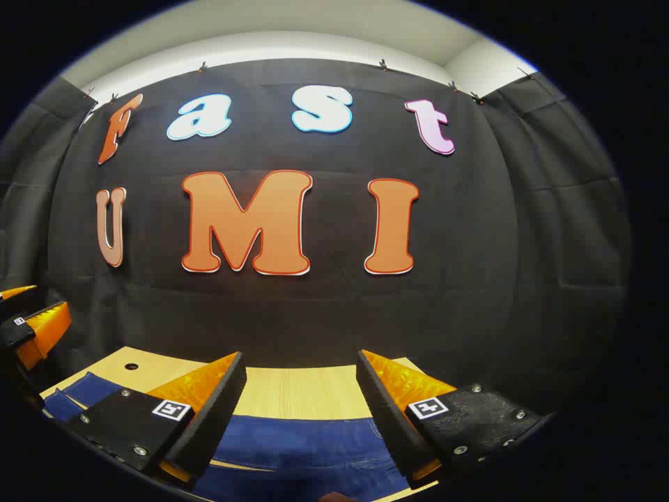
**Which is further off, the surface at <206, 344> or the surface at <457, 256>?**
surface at <457, 256>

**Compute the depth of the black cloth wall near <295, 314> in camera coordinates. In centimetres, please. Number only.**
59.5

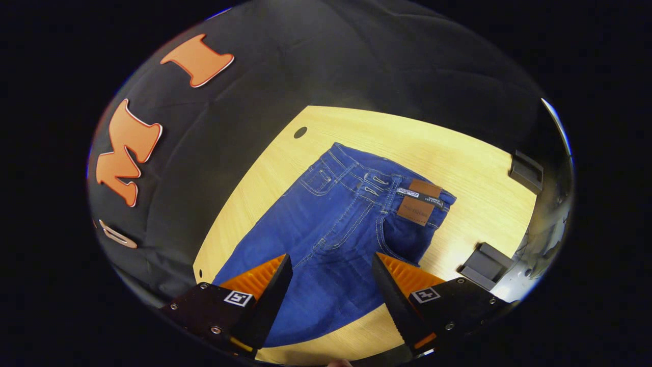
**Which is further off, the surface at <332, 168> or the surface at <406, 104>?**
surface at <406, 104>

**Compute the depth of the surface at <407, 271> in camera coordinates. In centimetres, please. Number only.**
9.5

